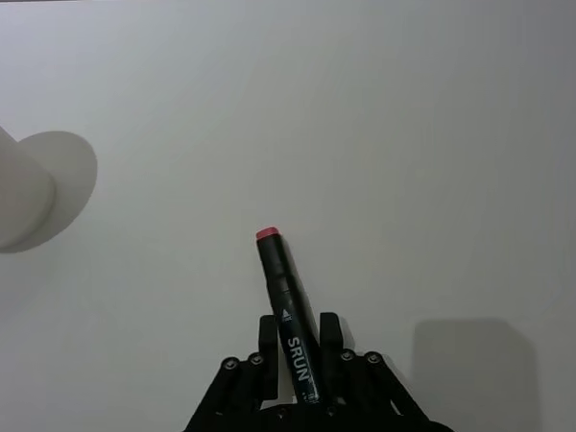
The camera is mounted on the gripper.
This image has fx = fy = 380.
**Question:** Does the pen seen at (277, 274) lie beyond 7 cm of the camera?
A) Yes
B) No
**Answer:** A

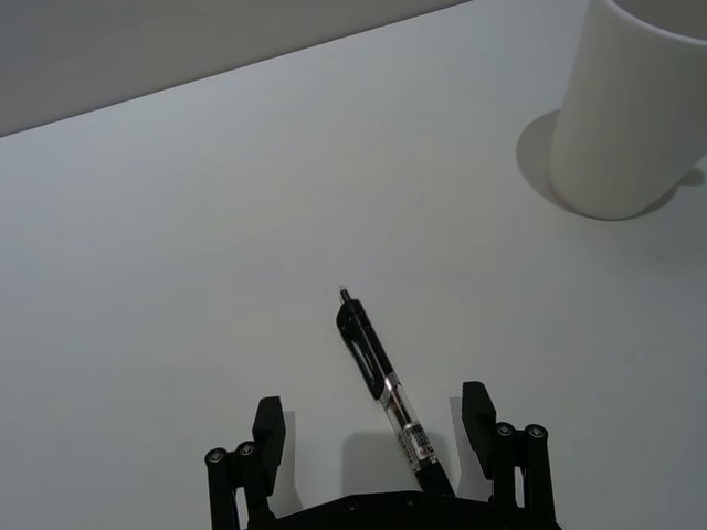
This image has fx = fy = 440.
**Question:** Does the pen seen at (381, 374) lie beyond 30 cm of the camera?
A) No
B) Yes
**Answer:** A

